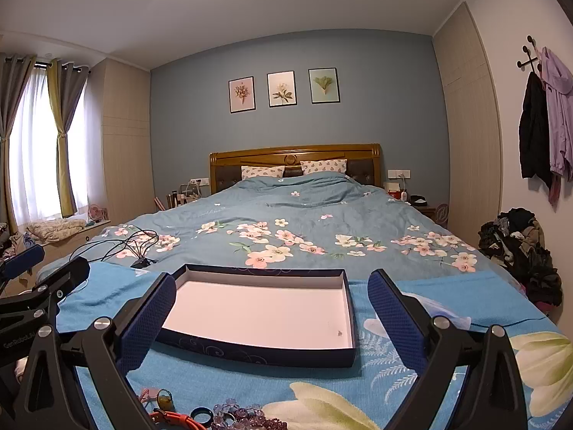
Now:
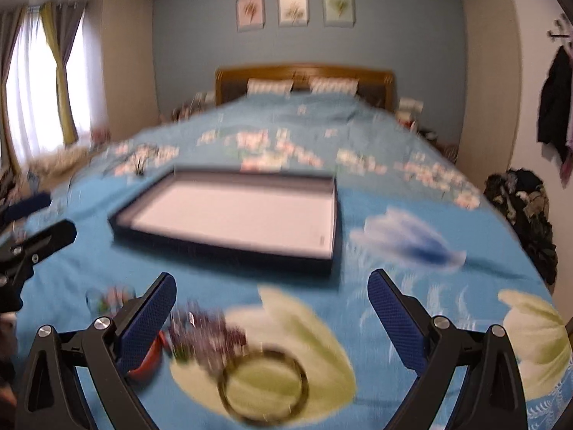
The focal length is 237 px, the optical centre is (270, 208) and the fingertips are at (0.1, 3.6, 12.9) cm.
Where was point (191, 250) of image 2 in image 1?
[219, 352]
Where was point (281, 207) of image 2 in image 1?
[296, 305]
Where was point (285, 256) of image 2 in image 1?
[309, 350]
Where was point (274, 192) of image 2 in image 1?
[287, 289]
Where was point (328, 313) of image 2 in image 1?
[355, 396]
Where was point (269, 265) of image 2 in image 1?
[296, 363]
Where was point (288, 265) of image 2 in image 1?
[313, 361]
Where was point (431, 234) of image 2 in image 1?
[436, 308]
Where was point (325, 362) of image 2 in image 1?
out of view
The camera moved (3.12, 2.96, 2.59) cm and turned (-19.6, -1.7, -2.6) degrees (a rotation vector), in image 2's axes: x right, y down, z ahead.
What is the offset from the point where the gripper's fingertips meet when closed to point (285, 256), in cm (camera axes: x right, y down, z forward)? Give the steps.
In image 1: (309, 350)
Lens distortion: too large to triangulate
Depth: about 21.9 cm
Right of the camera = (x - centre x) * depth / focal length = (285 - 270) * 21.9 / 237 = 1.4 cm
Down from the camera = (y - centre y) * depth / focal length = (256 - 208) * 21.9 / 237 = 4.4 cm
Offset = (right, down, depth) - fingertips = (1.4, 4.4, 21.9) - (0.1, 3.6, 12.9) = (1.3, 0.8, 9.0) cm
Would the fingertips close on that exact spot? no
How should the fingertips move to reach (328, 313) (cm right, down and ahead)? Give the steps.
In image 1: (355, 396)
Lens distortion: too large to triangulate
Depth: about 18.7 cm
Right of the camera: about 5.0 cm
Down from the camera: about 9.1 cm
Offset = (right, down, depth) - fingertips = (5.0, 9.1, 18.7) - (0.1, 3.6, 12.9) = (4.9, 5.5, 5.8) cm
Would the fingertips close on that exact spot? no
